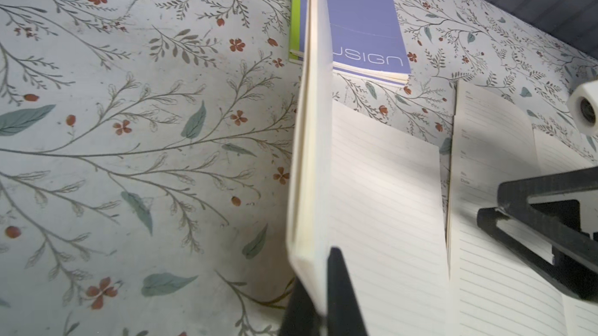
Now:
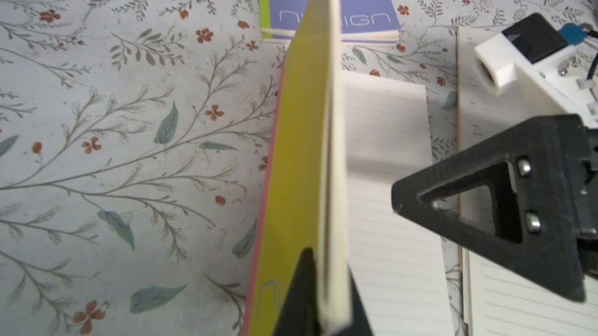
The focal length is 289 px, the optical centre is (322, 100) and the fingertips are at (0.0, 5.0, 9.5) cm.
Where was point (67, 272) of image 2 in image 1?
[86, 246]
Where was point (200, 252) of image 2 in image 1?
[213, 247]
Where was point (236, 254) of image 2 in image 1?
[246, 255]
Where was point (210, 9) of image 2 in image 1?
[244, 22]
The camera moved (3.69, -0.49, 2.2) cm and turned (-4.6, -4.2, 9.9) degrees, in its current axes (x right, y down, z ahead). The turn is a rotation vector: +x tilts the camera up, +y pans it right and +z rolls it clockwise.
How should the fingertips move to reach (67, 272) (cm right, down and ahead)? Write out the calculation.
In image 1: (86, 246)
Lens distortion: small
Without the rotation = (86, 246) rotated by (4.6, 4.2, -9.9) degrees = (151, 244)
Parallax in x = 151 - 67 = 84 px
Pixels from centre = 151 - 322 = -171 px
Depth = (focal length × move right - pixels from centre × move ahead) / parallax = (289 × 3.69 - (-171) × 2.2) / 84 = (1066.41 - (-376.2)) / 84 = 1442.61 / 84 = 17.2 cm
Right of the camera ≈ -15.2 cm
Down from the camera ≈ 9.6 cm
From the fingertips = (right, down, depth) - fingertips = (-15.2, 9.6, 17.2) - (0.0, 5.0, 9.5) = (-15.2, 4.6, 7.7) cm
Would the fingertips close on that exact spot? no
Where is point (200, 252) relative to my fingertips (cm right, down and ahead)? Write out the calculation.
In image 1: (213, 247)
Lens distortion: small
Without the rotation = (213, 247) rotated by (4.6, 4.2, -9.9) degrees = (263, 230)
Parallax in x = 263 - 200 = 63 px
Pixels from centre = 263 - 322 = -59 px
Depth = (focal length × move right - pixels from centre × move ahead) / parallax = (289 × 3.69 - (-59) × 2.2) / 63 = (1066.41 - (-129.8)) / 63 = 1196.21 / 63 = 19.0 cm
Right of the camera ≈ -8.0 cm
Down from the camera ≈ 9.4 cm
From the fingertips = (right, down, depth) - fingertips = (-8.0, 9.4, 19.0) - (0.0, 5.0, 9.5) = (-8.0, 4.4, 9.5) cm
Would the fingertips close on that exact spot? no
